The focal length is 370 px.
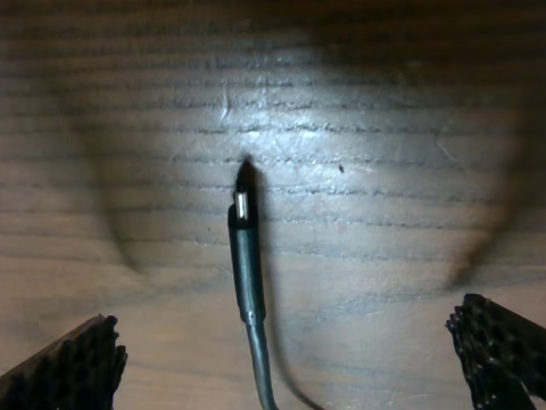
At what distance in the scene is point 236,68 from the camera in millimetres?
63

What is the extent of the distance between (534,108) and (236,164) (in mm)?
56

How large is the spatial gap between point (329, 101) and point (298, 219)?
31mm

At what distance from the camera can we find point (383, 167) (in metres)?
0.075

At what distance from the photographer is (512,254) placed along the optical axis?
0.090m

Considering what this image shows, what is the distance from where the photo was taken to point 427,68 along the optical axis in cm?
6.1

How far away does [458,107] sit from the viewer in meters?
0.065

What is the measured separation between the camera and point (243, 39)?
60 millimetres

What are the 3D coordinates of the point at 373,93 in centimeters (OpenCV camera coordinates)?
(1.8, -2.0, 6.5)

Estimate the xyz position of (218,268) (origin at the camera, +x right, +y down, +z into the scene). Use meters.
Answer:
(-0.015, 0.018, 0.103)

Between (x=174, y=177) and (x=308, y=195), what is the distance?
0.030 meters

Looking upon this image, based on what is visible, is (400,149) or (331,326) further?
(331,326)

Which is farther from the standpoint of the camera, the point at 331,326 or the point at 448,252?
the point at 331,326

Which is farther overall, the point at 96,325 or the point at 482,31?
the point at 96,325

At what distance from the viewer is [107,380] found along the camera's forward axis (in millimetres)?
92

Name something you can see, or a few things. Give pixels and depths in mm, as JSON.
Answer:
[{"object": "charger", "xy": [247, 273], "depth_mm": 83}]

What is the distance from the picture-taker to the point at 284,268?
0.328 ft
